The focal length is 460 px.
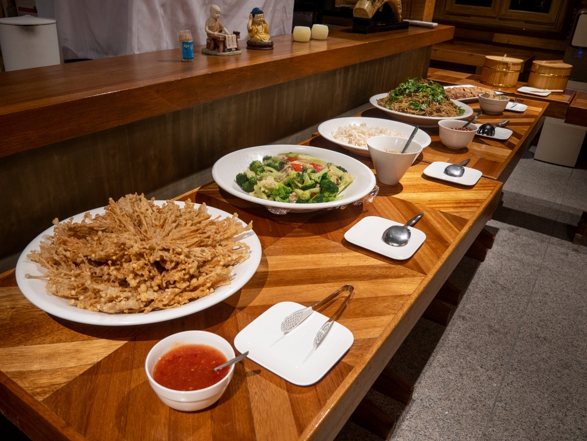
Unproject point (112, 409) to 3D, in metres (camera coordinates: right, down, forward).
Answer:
(-0.32, 0.33, 0.80)

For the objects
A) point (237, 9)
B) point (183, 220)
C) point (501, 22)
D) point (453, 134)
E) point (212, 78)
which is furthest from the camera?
point (501, 22)

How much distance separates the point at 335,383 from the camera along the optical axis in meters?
0.88

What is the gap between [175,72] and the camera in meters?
1.45

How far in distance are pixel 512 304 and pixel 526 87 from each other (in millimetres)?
1785

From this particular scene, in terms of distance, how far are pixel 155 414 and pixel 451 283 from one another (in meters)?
2.20

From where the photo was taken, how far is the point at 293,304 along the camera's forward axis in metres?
1.07

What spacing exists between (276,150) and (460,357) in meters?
1.37

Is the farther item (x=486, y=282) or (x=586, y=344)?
(x=486, y=282)

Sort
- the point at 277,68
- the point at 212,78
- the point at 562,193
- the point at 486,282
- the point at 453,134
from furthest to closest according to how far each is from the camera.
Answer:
the point at 562,193 → the point at 486,282 → the point at 453,134 → the point at 277,68 → the point at 212,78

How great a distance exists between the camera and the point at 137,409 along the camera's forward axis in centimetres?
80

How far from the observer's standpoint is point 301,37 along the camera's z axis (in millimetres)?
2244

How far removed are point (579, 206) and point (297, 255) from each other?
383 cm

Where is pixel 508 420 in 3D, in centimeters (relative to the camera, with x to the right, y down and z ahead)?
(90, 83, 191)

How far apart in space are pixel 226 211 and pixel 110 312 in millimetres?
657

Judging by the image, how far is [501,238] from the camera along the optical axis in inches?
136

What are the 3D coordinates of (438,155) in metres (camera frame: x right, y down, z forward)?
(0.67, -0.30, 2.11)

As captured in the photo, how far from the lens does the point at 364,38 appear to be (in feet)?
8.25

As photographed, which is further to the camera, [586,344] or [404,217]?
[586,344]

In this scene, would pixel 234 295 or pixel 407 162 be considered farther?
pixel 407 162

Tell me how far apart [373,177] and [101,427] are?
111 centimetres

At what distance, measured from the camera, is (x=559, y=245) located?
3.41m

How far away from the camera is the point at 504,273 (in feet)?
9.80
